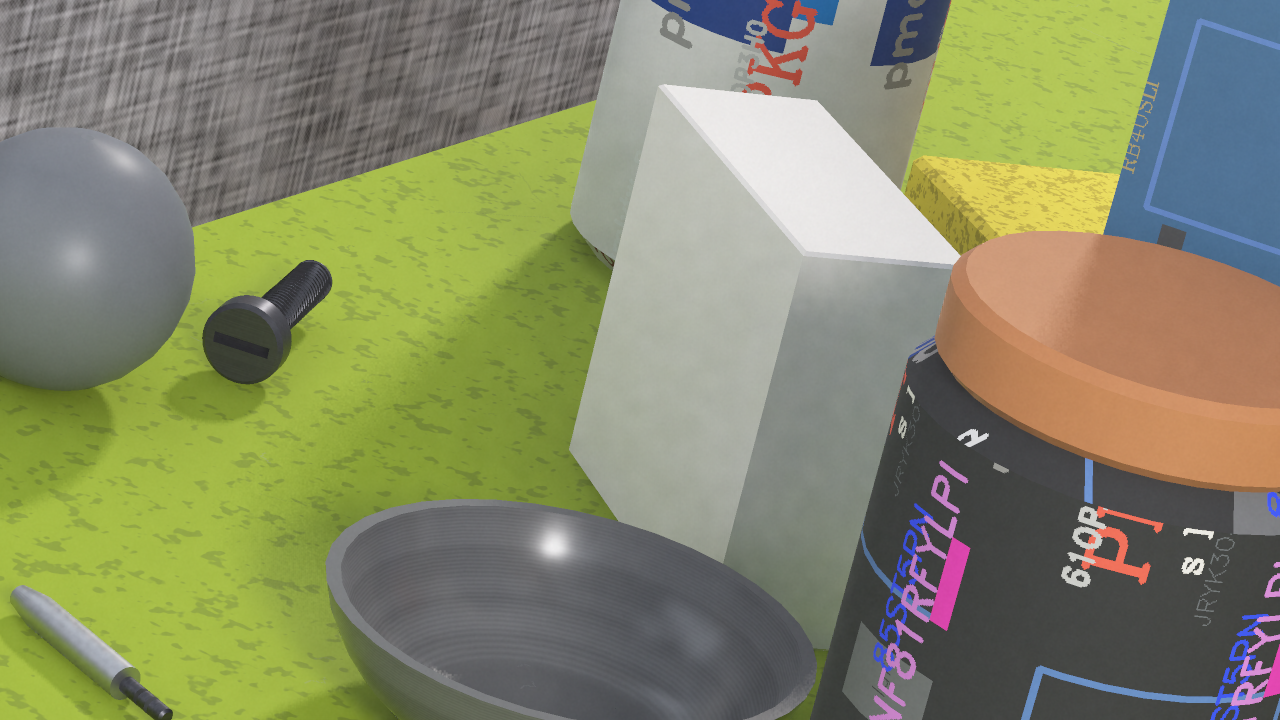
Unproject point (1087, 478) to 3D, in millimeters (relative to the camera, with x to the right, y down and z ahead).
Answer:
(71, 19, 762)

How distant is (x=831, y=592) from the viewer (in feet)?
3.26

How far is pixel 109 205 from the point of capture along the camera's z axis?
1.00m

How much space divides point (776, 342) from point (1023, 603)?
0.20 metres

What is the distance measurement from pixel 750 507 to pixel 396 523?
7.8 centimetres

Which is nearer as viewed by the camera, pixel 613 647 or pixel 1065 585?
pixel 1065 585

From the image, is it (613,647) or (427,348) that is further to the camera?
(427,348)

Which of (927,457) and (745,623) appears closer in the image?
(927,457)

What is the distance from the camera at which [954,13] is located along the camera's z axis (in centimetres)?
144.4

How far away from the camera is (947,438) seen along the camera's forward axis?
77.5 centimetres

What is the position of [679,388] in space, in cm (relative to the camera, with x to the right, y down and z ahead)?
(0.8, 0.6, 101.1)

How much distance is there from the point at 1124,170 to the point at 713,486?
0.18 meters

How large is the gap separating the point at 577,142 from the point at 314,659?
1.115 ft

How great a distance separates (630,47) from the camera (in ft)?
3.80

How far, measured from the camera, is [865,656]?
0.80 m

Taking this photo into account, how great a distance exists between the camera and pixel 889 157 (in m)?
1.16

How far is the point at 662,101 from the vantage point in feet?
3.38

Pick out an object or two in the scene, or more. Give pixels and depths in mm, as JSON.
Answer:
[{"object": "bolt", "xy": [263, 325], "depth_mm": 1053}, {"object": "ball", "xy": [87, 258], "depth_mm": 1000}]
